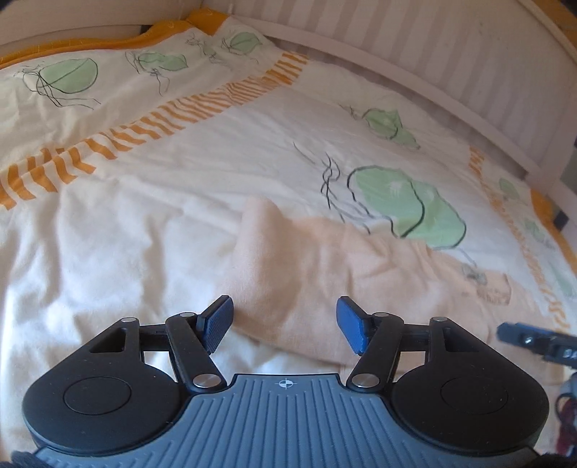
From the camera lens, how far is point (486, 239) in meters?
0.420

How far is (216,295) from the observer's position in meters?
0.172

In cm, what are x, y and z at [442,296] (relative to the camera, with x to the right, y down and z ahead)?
(17.2, 6.1, 25.4)

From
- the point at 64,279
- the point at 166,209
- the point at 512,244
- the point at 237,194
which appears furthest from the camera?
the point at 512,244

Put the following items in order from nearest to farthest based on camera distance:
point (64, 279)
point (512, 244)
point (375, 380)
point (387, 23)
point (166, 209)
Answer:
1. point (375, 380)
2. point (64, 279)
3. point (166, 209)
4. point (512, 244)
5. point (387, 23)

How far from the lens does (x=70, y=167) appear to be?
227 millimetres

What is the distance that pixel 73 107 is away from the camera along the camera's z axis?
0.274 meters

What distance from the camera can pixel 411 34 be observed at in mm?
787

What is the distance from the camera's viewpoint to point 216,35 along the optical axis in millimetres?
797

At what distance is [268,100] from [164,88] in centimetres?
26.0

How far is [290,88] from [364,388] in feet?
2.892

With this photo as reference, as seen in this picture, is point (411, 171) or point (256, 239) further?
point (411, 171)

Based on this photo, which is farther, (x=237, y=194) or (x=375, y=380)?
(x=237, y=194)

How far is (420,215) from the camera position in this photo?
38.2 centimetres

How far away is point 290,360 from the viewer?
0.535 ft

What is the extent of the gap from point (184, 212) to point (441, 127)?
1.090 meters

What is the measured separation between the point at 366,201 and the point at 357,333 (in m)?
0.307

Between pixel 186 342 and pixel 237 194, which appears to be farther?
pixel 237 194

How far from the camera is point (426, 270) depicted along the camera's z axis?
0.924ft

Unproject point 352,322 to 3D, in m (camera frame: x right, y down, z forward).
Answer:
(0.030, 0.036, 0.114)

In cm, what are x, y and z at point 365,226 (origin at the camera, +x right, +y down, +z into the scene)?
(9.5, -1.7, 31.2)

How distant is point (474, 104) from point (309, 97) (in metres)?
0.821

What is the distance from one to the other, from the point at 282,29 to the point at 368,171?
33.20 inches
